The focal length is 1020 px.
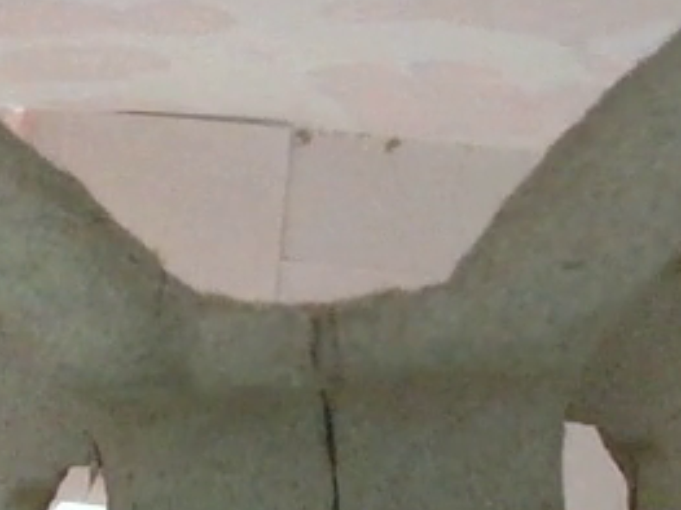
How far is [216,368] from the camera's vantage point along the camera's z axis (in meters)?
0.06

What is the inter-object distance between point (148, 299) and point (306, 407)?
0.47 inches

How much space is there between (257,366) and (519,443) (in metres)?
0.02

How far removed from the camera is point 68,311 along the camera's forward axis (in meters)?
0.06

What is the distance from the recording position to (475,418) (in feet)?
0.21

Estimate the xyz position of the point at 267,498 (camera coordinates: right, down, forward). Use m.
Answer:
(-0.005, 0.015, 0.063)

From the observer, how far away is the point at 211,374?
6.4 centimetres

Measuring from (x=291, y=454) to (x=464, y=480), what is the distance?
1.1 centimetres

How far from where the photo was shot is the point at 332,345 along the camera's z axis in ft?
0.21

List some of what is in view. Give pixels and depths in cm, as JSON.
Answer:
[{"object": "brown pulp cup carrier", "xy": [332, 506], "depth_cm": 6.3}]

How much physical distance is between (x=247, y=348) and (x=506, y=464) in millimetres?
18

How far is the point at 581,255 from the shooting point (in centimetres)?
6.1

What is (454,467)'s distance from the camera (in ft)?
0.21

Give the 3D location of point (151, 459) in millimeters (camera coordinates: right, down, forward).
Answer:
(-12, 13, 64)

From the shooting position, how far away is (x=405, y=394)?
0.209 ft
